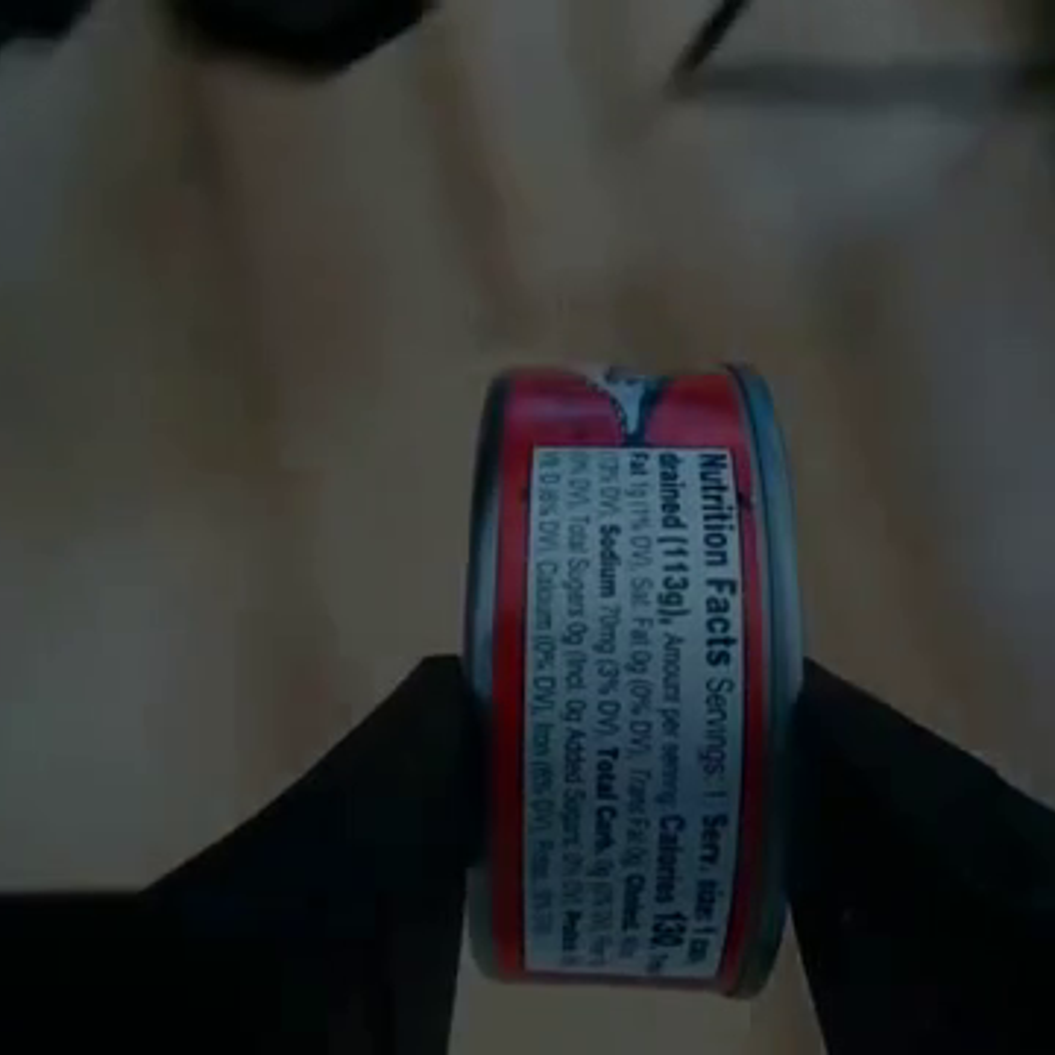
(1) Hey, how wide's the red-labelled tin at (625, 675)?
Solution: Approx. 0.031 m.
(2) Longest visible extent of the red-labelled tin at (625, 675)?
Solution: Approx. 0.064 m.
